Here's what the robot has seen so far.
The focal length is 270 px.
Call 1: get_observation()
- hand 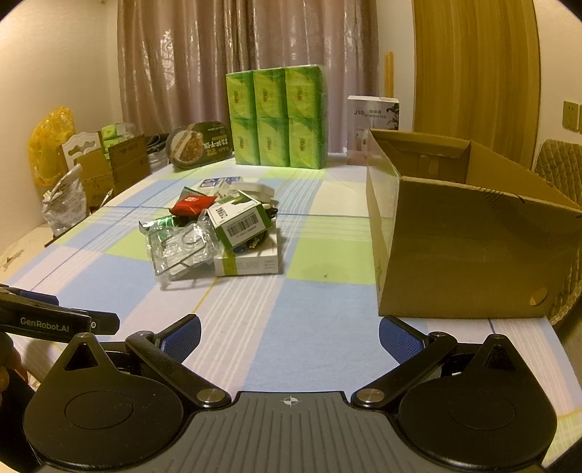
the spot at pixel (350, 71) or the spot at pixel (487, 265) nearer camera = spot at pixel (487, 265)
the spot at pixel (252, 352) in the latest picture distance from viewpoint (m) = 0.211
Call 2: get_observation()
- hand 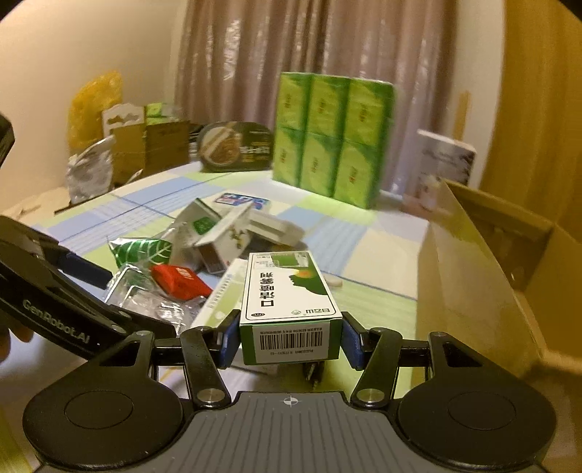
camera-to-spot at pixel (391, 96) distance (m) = 0.419
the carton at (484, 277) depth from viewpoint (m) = 0.114
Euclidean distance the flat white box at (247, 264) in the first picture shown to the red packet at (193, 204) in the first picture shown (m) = 0.115
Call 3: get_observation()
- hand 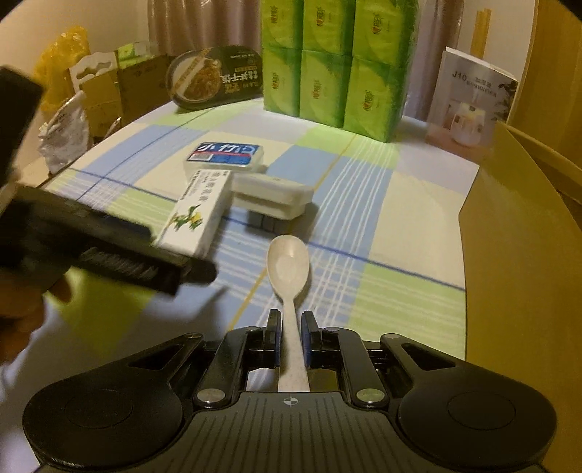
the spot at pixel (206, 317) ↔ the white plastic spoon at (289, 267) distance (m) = 0.072
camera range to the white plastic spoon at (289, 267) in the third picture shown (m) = 0.205
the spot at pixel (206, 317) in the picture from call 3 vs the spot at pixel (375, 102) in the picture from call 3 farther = spot at pixel (375, 102) in the picture from call 3
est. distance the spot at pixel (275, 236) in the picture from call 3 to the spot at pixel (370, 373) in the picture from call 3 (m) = 0.187
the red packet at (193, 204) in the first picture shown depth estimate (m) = 0.333
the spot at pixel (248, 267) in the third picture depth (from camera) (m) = 0.219
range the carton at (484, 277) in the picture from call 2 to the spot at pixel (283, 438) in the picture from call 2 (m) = 0.125
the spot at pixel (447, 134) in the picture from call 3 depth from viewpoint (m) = 0.381
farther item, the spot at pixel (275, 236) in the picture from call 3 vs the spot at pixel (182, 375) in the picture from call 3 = spot at pixel (275, 236) in the picture from call 3
